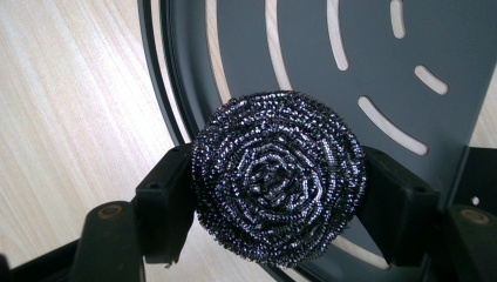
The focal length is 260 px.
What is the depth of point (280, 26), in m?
0.168
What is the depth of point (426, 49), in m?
0.164
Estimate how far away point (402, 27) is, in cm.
16.4
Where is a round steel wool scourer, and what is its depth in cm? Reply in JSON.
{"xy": [278, 153], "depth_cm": 7.7}
